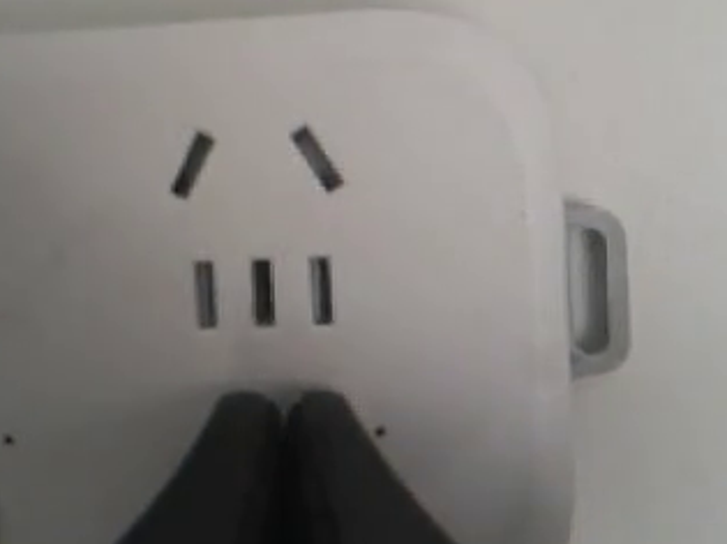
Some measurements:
spatial distance the spot at pixel x=93, y=531 to the spot at pixel x=721, y=473 (inches) = 2.8
the spot at pixel x=721, y=473 depth from viewpoint (inches) = 5.3
camera-to-spot at pixel x=93, y=531 distance (inches) = 5.0
range the spot at pixel x=340, y=38 to the spot at pixel x=693, y=261 (inches) = 1.9
measured depth of the spot at pixel x=340, y=38 (inches) = 4.7
spatial distance the spot at pixel x=497, y=210 to the spot at pixel x=430, y=395 (inches) = 0.8
